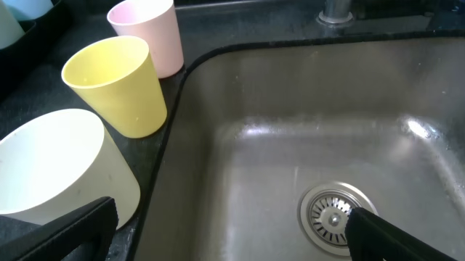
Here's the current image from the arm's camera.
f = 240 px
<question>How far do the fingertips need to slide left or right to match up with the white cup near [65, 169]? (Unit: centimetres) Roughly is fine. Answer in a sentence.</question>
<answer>Centering the tool tip on the white cup near [65, 169] calls for a sideways translation of 10 cm to the left.</answer>
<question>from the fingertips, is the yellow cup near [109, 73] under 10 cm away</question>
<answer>nope</answer>
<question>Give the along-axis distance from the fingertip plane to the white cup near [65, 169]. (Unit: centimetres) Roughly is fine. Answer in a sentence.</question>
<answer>Looking down the gripper's axis, the fingertips are behind the white cup near [65, 169] by 4 cm.</answer>
